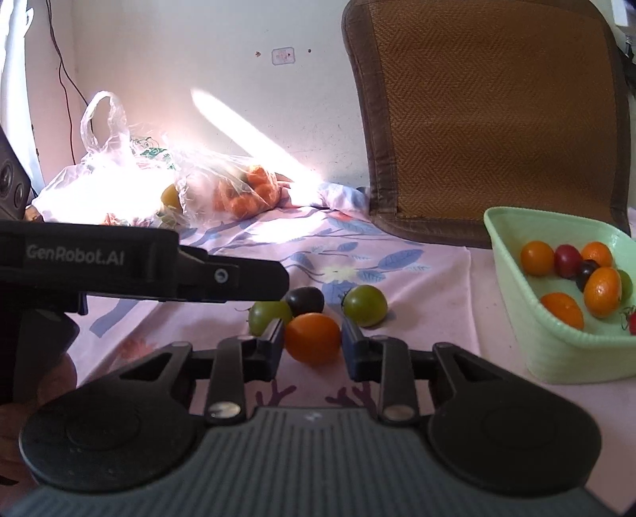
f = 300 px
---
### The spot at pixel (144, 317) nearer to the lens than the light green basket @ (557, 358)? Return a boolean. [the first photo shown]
false

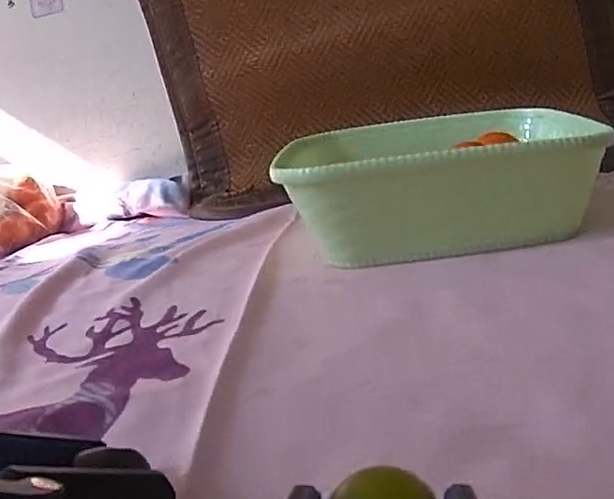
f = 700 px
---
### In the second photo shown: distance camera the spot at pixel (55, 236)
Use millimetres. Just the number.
609

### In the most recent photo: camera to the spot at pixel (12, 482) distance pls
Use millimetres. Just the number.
138

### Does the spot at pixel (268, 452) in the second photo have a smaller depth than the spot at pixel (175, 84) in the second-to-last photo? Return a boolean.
true

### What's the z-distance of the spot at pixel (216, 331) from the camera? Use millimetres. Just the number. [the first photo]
195

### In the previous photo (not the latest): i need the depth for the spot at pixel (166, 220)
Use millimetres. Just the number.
352

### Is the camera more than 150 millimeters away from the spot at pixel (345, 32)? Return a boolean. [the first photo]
true

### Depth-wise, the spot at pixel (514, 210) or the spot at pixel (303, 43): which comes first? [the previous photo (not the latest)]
spot at pixel (514, 210)

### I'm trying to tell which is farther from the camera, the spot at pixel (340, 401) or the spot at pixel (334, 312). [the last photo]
spot at pixel (334, 312)

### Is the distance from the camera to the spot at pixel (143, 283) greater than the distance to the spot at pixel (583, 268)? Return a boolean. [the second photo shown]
true

